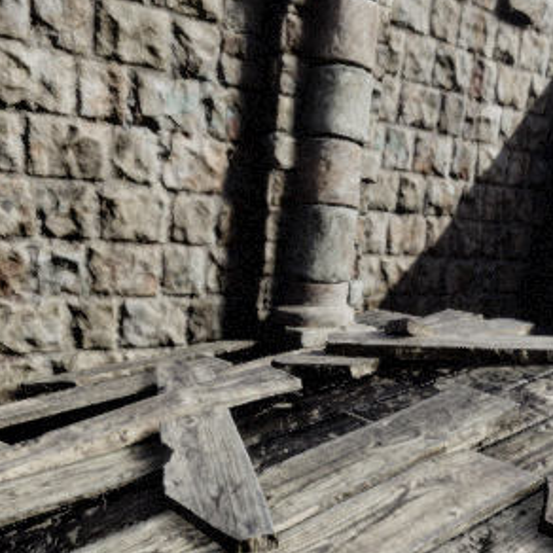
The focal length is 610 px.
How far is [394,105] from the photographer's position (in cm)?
727

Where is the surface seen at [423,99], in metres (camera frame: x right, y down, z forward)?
(1.70, -1.94, 7.51)

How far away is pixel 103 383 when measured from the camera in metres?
5.03

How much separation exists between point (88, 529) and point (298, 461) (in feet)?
3.67

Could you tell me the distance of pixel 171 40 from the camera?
18.8 feet

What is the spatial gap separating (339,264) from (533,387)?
2.38 meters

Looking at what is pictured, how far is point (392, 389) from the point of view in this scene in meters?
4.48

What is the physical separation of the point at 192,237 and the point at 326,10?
2.37m

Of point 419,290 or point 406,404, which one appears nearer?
point 406,404

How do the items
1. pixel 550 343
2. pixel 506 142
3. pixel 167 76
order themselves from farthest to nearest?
pixel 506 142, pixel 167 76, pixel 550 343

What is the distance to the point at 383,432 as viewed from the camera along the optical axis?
11.1ft

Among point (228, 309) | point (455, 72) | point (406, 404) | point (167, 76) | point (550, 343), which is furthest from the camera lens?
point (455, 72)

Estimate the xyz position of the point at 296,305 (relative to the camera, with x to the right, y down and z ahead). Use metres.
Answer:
(0.20, 0.33, 6.09)

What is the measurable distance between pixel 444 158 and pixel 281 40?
9.00 feet

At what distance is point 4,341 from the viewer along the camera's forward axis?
5005mm

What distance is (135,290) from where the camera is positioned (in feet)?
18.5

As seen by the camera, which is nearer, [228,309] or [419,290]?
[228,309]

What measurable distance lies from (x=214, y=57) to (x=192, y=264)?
1.82 metres

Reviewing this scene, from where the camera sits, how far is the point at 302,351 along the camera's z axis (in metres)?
5.63

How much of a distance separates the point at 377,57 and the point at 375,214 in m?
1.58

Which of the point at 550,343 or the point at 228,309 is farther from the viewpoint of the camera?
the point at 228,309

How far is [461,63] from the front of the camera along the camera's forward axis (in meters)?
7.80

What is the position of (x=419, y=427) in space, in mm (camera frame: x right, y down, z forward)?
(834, 883, 3400)
